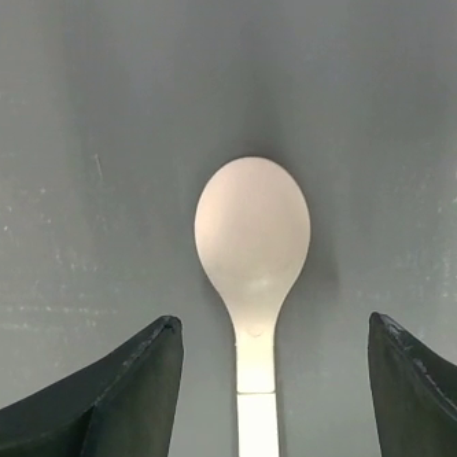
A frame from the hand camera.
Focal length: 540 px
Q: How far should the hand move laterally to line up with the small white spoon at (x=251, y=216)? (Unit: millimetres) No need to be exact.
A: left by 6
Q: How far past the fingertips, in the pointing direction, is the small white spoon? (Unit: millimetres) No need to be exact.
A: 27
